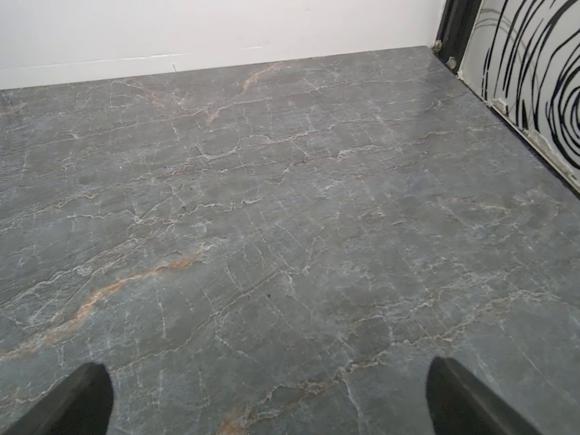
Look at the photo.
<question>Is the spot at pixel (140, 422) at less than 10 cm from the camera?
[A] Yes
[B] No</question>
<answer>[B]</answer>
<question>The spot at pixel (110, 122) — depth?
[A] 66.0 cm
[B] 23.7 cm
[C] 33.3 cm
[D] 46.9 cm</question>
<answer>[C]</answer>
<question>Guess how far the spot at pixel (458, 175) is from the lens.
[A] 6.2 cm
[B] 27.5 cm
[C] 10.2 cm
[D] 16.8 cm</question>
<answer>[B]</answer>
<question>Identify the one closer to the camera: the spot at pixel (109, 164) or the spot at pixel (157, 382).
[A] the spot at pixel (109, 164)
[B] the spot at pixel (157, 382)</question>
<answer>[B]</answer>
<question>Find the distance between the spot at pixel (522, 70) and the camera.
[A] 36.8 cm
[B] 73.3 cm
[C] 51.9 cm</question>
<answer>[A]</answer>
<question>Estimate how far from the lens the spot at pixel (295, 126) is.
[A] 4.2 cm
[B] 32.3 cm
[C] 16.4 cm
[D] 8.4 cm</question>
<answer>[B]</answer>
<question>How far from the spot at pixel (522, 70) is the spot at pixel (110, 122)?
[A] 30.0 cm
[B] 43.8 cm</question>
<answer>[B]</answer>
